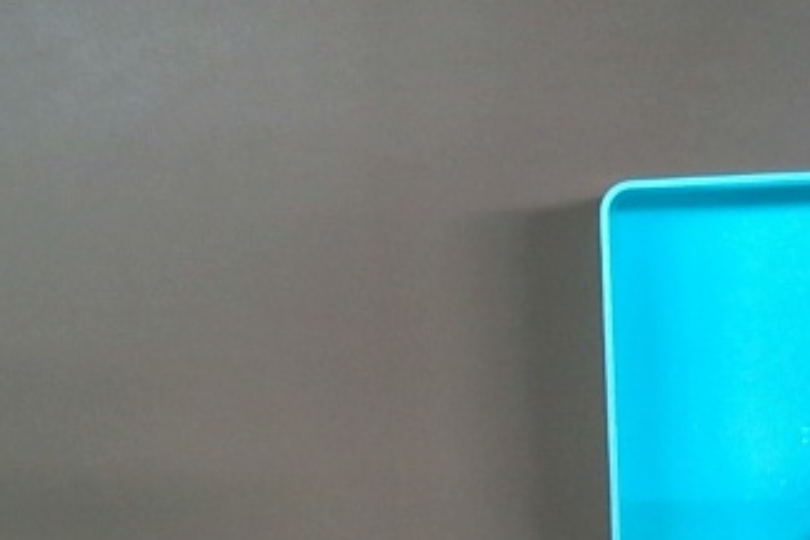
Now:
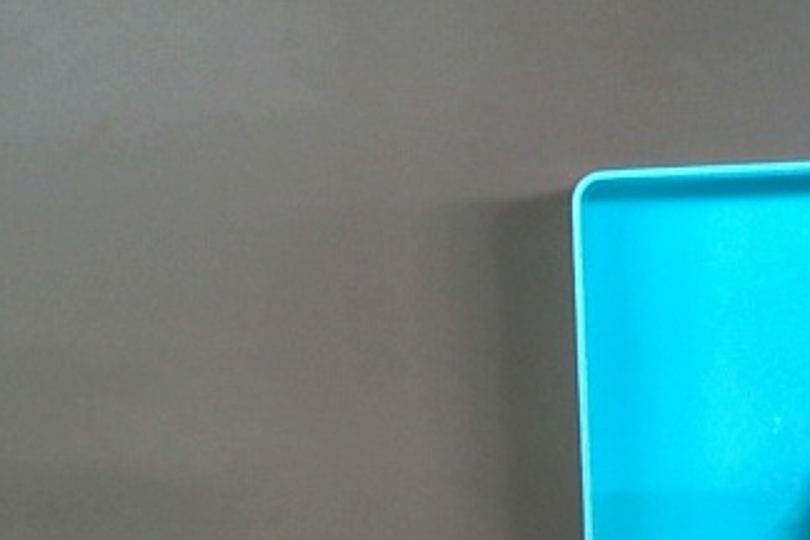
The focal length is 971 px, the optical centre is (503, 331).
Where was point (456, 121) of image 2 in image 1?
[484, 131]
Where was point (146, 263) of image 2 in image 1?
[177, 273]
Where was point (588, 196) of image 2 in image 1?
[617, 205]
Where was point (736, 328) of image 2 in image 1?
[764, 337]
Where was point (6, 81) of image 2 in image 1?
[41, 93]
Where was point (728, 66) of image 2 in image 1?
[756, 75]
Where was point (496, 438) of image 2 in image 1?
[523, 447]
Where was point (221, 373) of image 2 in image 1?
[251, 382]
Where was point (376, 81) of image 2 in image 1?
[405, 92]
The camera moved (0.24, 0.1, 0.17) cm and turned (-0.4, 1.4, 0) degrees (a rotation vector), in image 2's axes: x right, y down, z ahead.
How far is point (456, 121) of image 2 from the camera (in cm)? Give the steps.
In image 1: (484, 131)
Lens distortion: small
Without the rotation = (484, 131) rotated by (0.4, -1.4, 0) degrees = (460, 124)
Disparity in x = 460 - 456 = 4 px, too small to triangulate
Estimated depth ~ 56.0 cm
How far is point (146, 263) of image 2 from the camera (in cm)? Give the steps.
In image 1: (177, 273)
Lens distortion: small
Without the rotation = (177, 273) rotated by (0.4, -1.4, 0) degrees = (150, 266)
Disparity in x = 150 - 146 = 4 px, too small to triangulate
Estimated depth ~ 58.6 cm
